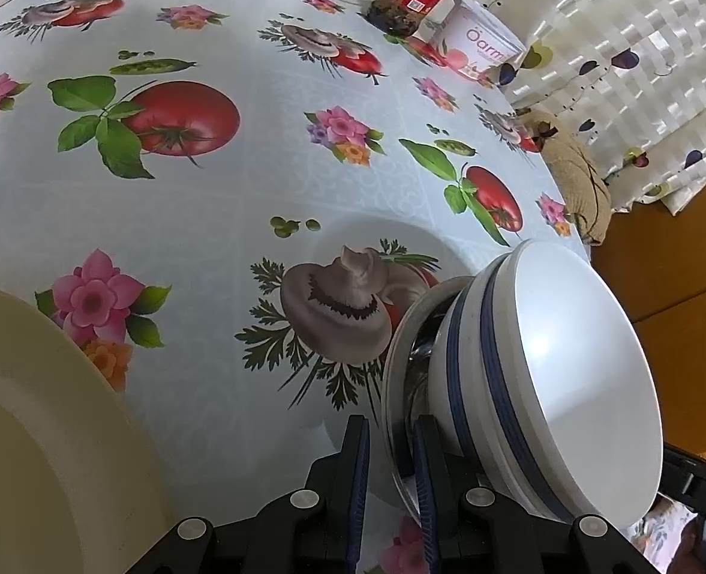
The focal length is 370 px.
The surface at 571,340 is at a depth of 14.3 cm.
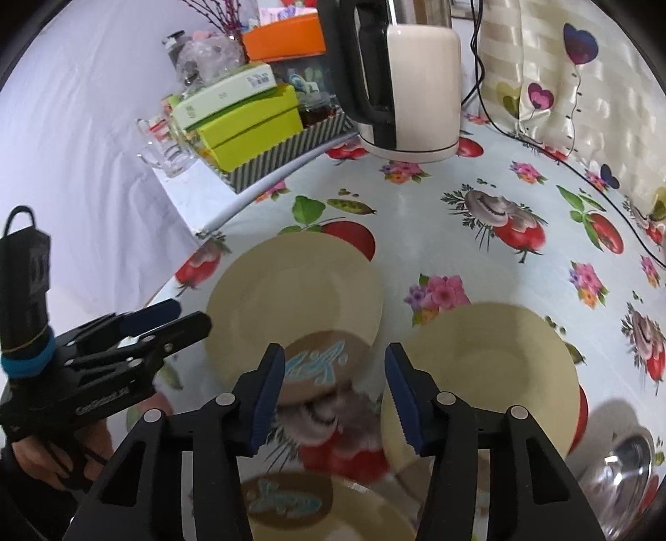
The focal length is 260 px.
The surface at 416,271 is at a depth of 20.4 cm.
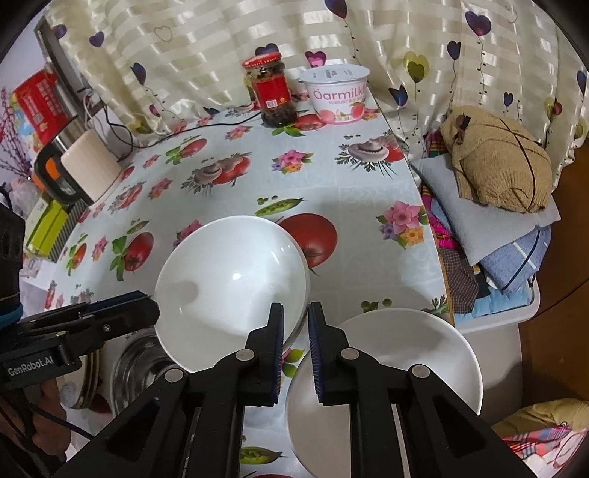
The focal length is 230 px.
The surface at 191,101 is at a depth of 45.1 cm.
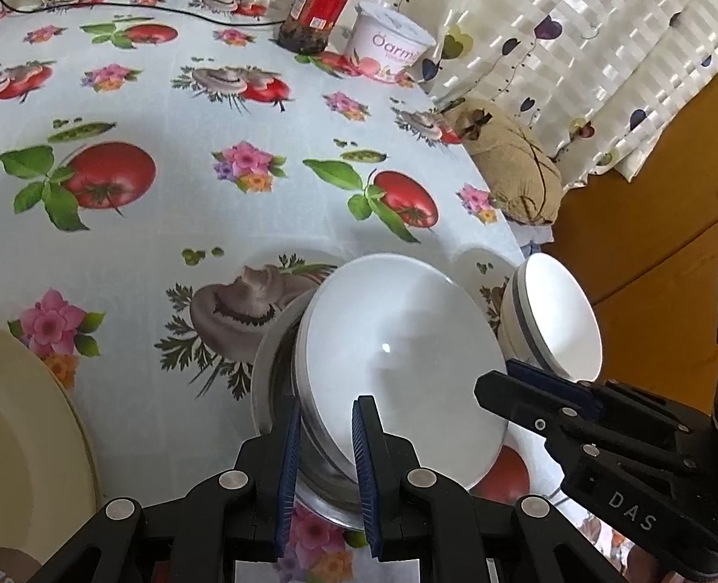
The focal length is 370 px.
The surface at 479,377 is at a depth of 16.5 cm.
